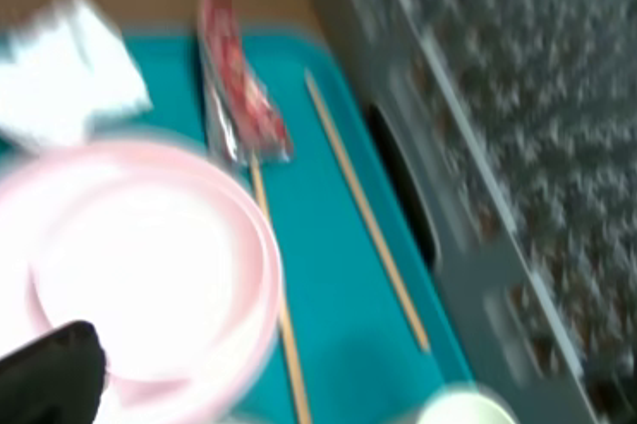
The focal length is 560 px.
What depth does the camera see the white tissue near <31, 90> at?
[a] 1.7 in
[b] 3.4 in
[c] 6.7 in
[d] 13.4 in
Answer:
d
